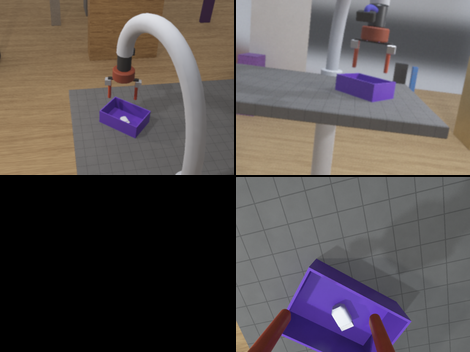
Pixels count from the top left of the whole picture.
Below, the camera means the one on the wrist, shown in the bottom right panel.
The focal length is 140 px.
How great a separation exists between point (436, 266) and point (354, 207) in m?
0.155

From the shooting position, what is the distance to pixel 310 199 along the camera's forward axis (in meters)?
0.186

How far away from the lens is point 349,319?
0.214 metres

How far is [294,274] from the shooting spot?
21.0 cm

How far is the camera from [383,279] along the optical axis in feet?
0.738

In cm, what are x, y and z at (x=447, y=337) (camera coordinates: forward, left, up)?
(26.3, -16.8, -13.2)

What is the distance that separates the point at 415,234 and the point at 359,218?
85 millimetres

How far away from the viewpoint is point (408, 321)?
0.187 meters

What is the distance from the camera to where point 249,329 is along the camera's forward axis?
0.227 metres

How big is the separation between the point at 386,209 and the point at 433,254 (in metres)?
0.099

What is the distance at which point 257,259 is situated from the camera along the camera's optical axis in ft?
0.654

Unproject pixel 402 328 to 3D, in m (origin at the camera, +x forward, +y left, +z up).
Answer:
(0.190, -0.065, -0.086)

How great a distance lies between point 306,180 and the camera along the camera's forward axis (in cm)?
18.0

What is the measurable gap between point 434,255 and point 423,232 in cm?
4.1

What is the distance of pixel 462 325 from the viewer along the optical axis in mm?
258

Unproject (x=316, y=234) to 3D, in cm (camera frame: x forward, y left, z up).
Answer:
(19.9, 5.4, 4.4)

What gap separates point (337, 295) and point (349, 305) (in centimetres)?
2.6

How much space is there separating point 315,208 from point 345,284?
0.115 m
